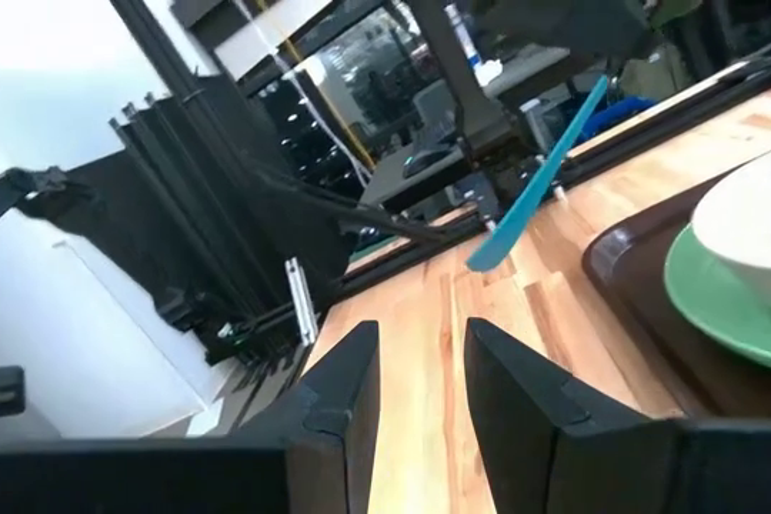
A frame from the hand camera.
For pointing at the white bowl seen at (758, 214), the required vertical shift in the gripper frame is down.
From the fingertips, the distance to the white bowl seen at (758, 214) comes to 339mm.
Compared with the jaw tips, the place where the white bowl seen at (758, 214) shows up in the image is higher.
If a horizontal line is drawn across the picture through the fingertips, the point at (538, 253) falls above it.
